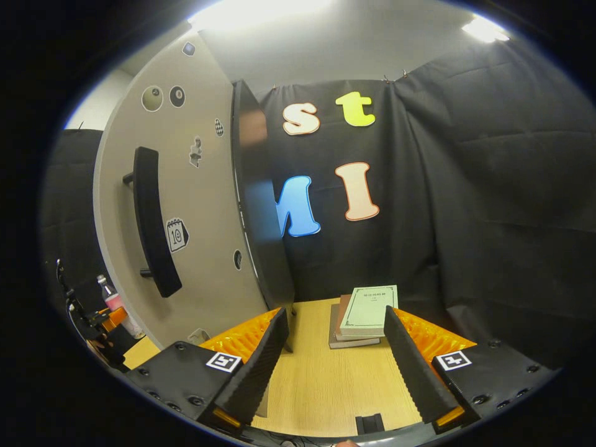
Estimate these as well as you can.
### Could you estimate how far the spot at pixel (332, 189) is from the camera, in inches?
32.4 in

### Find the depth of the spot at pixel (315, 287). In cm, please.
83.1 cm

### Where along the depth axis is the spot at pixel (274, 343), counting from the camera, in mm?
103 mm

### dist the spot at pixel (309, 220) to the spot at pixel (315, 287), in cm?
33.4 cm

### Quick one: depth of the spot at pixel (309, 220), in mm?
831 mm

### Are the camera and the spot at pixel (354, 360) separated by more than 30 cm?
Yes

